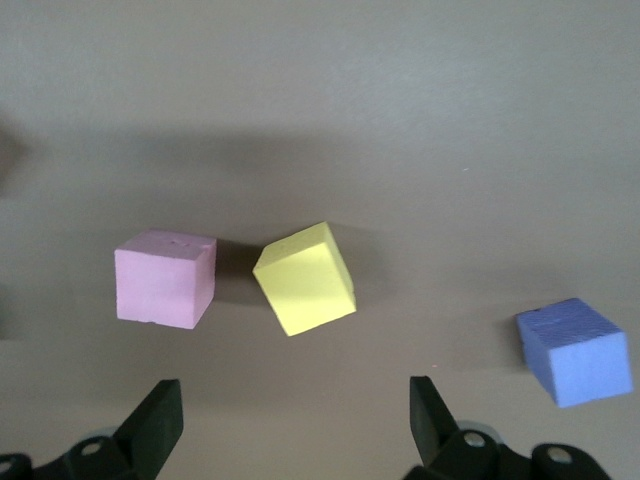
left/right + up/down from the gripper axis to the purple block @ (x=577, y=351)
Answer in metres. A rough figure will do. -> right 0.21 m; down 0.04 m
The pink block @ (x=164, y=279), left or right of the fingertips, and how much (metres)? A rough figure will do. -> left 0.11 m
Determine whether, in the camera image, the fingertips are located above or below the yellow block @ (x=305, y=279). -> below
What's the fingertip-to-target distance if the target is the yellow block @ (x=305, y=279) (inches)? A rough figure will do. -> 5 in
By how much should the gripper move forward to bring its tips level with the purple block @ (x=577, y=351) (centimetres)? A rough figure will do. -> 13 cm
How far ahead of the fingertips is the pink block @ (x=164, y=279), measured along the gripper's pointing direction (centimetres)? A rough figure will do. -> 13 cm
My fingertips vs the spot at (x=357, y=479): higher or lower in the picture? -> higher
